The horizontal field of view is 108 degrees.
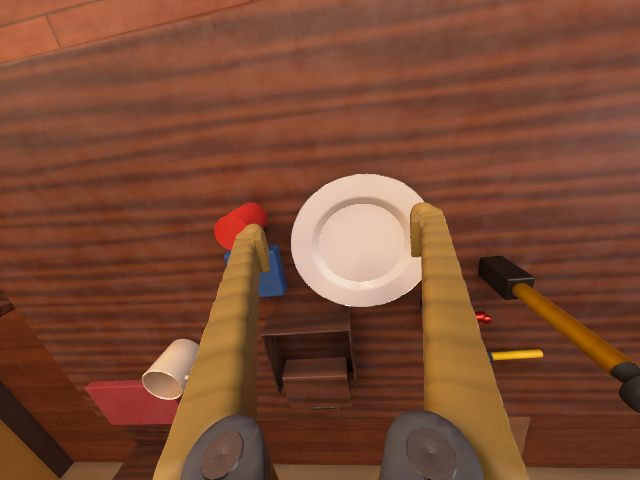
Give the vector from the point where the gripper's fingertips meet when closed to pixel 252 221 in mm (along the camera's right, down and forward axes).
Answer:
(-122, -21, 129)

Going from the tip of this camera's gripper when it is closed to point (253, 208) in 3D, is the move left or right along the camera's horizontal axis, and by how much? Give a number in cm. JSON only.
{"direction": "left", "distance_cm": 13.0}

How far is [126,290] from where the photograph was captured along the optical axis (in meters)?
0.52

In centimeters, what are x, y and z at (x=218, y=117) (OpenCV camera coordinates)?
(-16.4, -19.8, 37.2)

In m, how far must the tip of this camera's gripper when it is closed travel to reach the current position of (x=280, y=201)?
0.21

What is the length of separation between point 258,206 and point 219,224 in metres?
0.09

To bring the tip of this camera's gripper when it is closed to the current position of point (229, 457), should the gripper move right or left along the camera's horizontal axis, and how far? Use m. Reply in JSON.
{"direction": "left", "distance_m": 0.036}

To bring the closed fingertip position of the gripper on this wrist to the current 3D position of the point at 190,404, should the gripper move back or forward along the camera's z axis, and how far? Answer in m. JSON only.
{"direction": "back", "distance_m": 0.165}

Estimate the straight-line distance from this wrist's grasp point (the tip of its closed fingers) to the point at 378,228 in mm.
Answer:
204

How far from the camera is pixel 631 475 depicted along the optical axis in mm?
1768

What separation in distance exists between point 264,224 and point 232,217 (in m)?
0.08

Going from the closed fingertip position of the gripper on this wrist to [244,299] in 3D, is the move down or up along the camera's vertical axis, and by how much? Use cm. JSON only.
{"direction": "down", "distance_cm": 3.9}

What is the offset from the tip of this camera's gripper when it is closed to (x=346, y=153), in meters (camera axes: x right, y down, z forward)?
(0.027, -0.134, 0.145)

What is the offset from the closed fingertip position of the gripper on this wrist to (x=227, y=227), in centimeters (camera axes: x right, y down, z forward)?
(-15.4, -1.1, 11.1)

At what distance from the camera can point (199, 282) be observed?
0.49 metres

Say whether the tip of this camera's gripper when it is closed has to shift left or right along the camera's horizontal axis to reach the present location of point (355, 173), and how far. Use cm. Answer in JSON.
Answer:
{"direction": "right", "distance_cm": 4.4}

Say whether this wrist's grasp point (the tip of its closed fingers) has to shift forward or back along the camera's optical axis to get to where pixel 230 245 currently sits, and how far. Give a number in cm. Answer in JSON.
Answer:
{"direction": "forward", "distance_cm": 12.2}

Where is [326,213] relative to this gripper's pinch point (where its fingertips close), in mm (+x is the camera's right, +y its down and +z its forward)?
(-5, -39, 172)

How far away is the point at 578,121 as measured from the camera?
13.32 inches

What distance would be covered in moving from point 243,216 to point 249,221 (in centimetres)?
1.1
